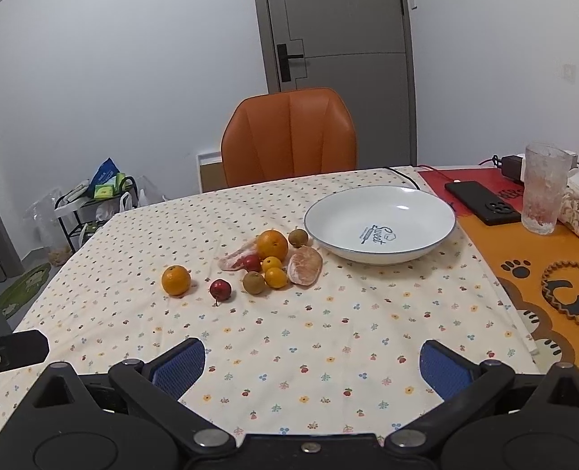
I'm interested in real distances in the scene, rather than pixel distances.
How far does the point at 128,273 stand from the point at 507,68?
1249mm

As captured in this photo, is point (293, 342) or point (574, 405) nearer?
point (574, 405)

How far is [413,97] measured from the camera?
1.898m

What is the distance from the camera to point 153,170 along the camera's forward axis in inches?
84.13

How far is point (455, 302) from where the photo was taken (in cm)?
32.4

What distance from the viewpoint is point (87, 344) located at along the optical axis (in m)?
0.349

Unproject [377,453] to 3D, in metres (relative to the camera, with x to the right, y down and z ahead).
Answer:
(0.015, 0.039, 0.049)

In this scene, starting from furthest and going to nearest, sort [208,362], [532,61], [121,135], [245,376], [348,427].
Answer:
[121,135]
[532,61]
[208,362]
[245,376]
[348,427]

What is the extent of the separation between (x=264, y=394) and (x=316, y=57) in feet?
6.458

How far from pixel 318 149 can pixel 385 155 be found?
3.590ft

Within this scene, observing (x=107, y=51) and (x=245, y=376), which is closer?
(x=245, y=376)

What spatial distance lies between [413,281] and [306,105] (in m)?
0.942

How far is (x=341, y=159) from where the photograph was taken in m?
1.109

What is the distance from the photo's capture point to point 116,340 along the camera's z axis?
0.356m

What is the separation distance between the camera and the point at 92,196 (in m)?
2.024

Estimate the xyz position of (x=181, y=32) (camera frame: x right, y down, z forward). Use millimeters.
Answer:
(-677, -1258, 1728)

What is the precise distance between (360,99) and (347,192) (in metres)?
1.632

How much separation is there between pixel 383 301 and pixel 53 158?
265.9 centimetres

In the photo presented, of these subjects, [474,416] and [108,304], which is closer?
[474,416]

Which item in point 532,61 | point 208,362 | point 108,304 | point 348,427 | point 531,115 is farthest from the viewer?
point 531,115

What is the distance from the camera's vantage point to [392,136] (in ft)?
6.692

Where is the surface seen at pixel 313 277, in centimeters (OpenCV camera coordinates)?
(2.9, 5.0, 40.0)

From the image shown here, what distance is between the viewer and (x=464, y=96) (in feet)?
4.136
